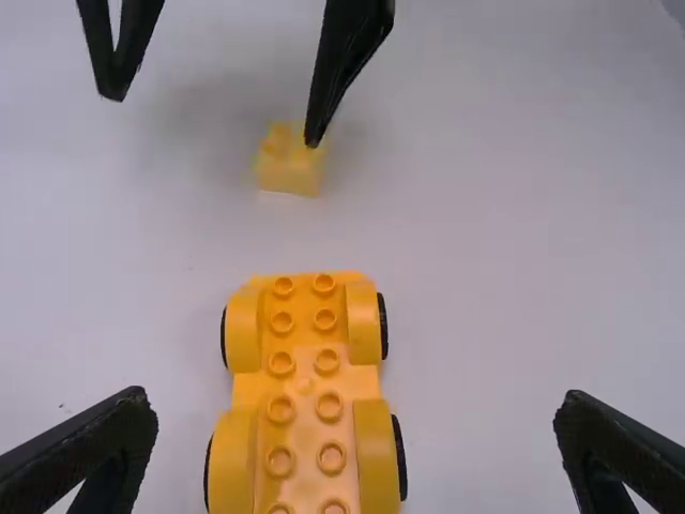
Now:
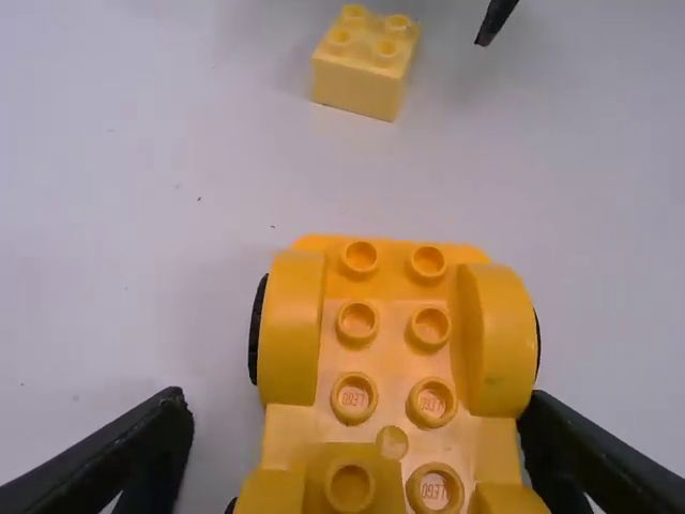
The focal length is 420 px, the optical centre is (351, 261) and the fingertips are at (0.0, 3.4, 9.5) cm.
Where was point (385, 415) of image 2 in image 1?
[300, 371]
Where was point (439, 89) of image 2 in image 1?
[348, 172]
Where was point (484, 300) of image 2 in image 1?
[348, 299]
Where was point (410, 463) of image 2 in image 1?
[315, 393]
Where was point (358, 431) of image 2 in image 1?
[284, 381]
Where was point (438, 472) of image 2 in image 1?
[331, 397]
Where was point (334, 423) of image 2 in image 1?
[271, 379]
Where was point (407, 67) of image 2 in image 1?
[318, 165]
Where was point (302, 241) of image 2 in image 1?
[250, 281]
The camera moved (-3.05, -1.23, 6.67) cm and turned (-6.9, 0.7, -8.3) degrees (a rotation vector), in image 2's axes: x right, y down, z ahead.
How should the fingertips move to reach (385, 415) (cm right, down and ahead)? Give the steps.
In image 1: (300, 371)
Lens distortion: small
Without the rotation = (300, 371) rotated by (6.9, -0.7, 8.3) degrees = (285, 310)
Disparity in y = 310 - 415 = -105 px
Pixels from centre = 310 - 261 = 49 px
Depth = (focal length × move down - pixels from centre × move ahead) / disparity = (420 × (-1.23) - 49 × 6.67) / (-105) = (-516.6 - 326.83) / (-105) = -843.43 / (-105) = 8.0 cm
Right of the camera = (x - centre x) × depth / focal length = (385 - 351) × 8.0 / 420 = 0.6 cm
Down from the camera = (y - centre y) × depth / focal length = (415 - 261) × 8.0 / 420 = 2.9 cm
Offset = (right, down, depth) - fingertips = (0.6, 2.9, 8.0) - (0.0, 3.4, 9.5) = (0.6, -0.5, -1.5) cm
Between the fingers? maybe
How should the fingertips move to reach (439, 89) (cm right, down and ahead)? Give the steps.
In image 1: (348, 172)
Lens distortion: small
Without the rotation = (348, 172) rotated by (6.9, -0.7, 8.3) degrees = (360, 118)
Disparity in x = 360 - 439 = -79 px
Pixels from centre = 360 - 351 = 9 px
Depth = (focal length × move right - pixels from centre × move ahead) / disparity = (420 × (-3.05) - 9 × 6.67) / (-79) = (-1281 - 60.03) / (-79) = -1341.03 / (-79) = 17.0 cm
Right of the camera = (x - centre x) × depth / focal length = (439 - 351) × 17.0 / 420 = 3.6 cm
Down from the camera = (y - centre y) × depth / focal length = (89 - 261) × 17.0 / 420 = -7.0 cm
Offset = (right, down, depth) - fingertips = (3.6, -7.0, 17.0) - (0.0, 3.4, 9.5) = (3.6, -10.4, 7.5) cm
Between the fingers? no
